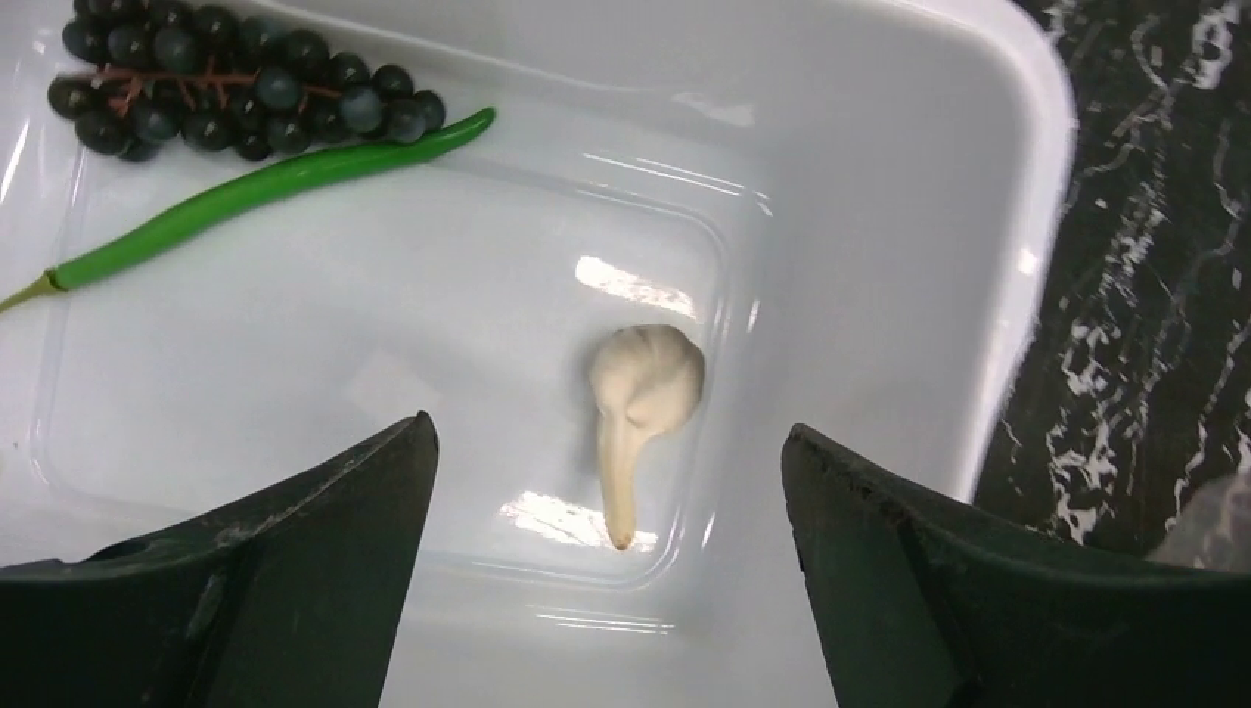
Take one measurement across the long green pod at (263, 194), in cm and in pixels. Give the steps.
Physical span ≈ 21.2 cm
Endpoints: (43, 275), (493, 110)
Span in pixels = √((493 - 43)² + (275 - 110)²) = 479 px
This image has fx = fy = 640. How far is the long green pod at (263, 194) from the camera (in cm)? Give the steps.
Depth = focal length · physical span / span in pixels = 640 · 21.2 / 479 = 28.3 cm
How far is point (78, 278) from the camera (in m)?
0.279
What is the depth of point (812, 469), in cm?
12.8
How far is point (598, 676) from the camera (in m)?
0.334
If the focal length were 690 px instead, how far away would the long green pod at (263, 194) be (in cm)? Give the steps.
Depth = focal length · physical span / span in pixels = 690 · 21.2 / 479 = 30.5 cm
